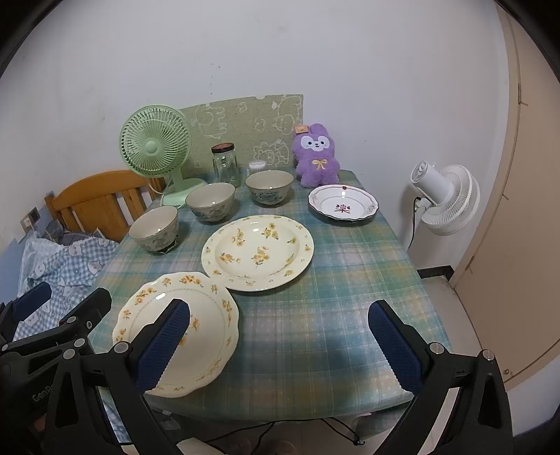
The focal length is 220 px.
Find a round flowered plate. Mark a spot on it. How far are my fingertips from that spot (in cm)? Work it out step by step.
Where the fingertips would meet: pixel (280, 299), depth ≈ 12.9 cm
Round flowered plate: pixel (259, 251), depth ≈ 41.7 cm
Forward = object depth - fingertip depth = 41.7 - 12.9 = 28.8 cm
Right of the fingertips ≈ -3.8 cm
Down from the fingertips ≈ -1.3 cm
Straight-line distance = √(forward² + right² + down²) = √(28.8² + (-3.8)² + (-1.3)²) = 29.1 cm
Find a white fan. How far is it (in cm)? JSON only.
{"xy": [452, 191], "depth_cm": 55.8}
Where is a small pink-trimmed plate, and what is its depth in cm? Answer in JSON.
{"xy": [345, 203], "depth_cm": 53.9}
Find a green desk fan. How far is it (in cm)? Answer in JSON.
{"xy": [156, 133], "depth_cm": 43.4}
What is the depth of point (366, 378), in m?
0.219
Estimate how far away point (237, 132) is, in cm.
66.5
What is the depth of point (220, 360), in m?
0.232
